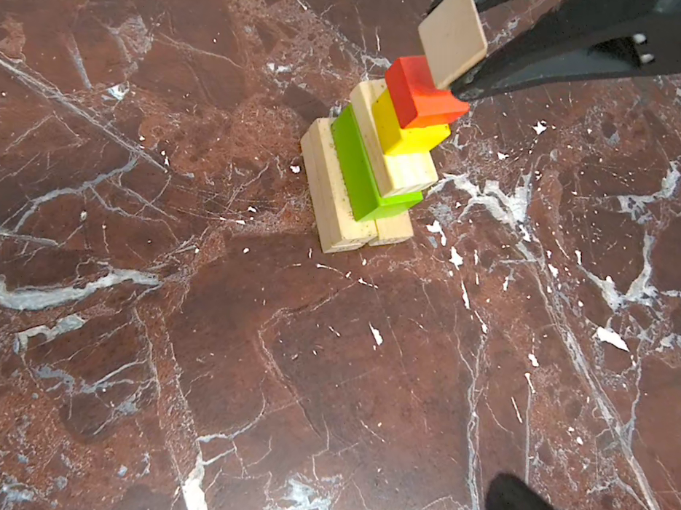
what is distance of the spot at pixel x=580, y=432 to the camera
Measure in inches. 14.8 inches
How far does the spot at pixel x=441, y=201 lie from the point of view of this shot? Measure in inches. 14.7 inches
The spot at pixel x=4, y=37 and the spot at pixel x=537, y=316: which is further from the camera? The spot at pixel x=537, y=316
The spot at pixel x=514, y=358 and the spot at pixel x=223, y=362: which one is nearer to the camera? The spot at pixel x=223, y=362
